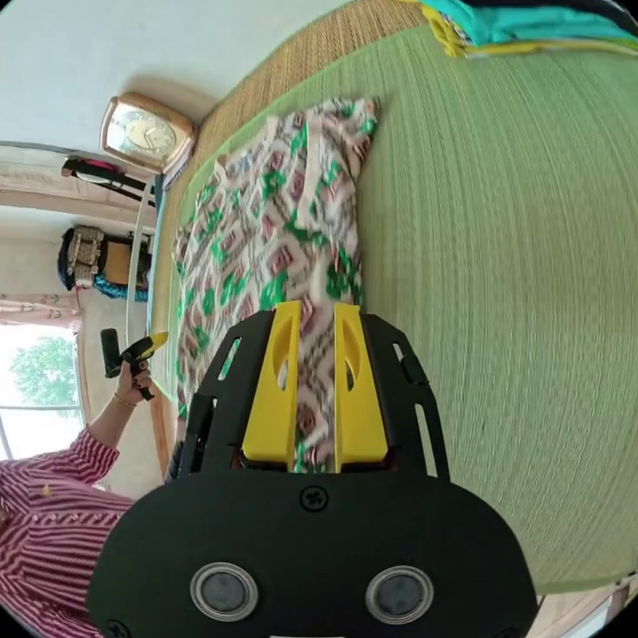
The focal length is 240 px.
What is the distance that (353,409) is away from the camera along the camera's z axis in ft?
0.237

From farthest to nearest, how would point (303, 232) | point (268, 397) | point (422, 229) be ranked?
1. point (303, 232)
2. point (422, 229)
3. point (268, 397)

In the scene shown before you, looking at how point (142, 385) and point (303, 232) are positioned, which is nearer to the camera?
point (303, 232)

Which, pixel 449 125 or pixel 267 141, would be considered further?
pixel 267 141

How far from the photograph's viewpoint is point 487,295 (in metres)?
0.156

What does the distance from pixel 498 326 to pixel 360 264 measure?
0.134m

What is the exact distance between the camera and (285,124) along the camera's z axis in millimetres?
300

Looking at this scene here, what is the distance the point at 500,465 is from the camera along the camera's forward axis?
0.135 meters

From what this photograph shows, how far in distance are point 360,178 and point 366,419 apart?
0.241 meters

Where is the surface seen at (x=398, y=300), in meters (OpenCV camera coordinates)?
(0.069, -0.016, 0.204)

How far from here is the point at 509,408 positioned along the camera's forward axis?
139mm

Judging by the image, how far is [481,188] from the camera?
6.14 inches

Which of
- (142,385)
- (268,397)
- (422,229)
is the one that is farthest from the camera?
(142,385)

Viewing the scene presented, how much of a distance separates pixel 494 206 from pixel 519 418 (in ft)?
0.530

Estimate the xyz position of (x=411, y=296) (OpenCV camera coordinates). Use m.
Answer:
(0.078, -0.019, 0.196)

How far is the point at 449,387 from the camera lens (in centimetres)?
17.1

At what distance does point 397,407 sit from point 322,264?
19.6cm

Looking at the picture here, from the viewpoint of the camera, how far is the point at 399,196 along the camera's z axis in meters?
0.203

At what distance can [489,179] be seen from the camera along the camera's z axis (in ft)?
0.495

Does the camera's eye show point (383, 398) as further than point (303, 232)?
No

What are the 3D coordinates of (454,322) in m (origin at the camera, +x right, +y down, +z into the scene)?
(0.105, 0.003, 0.172)

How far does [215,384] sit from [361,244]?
19.8 cm
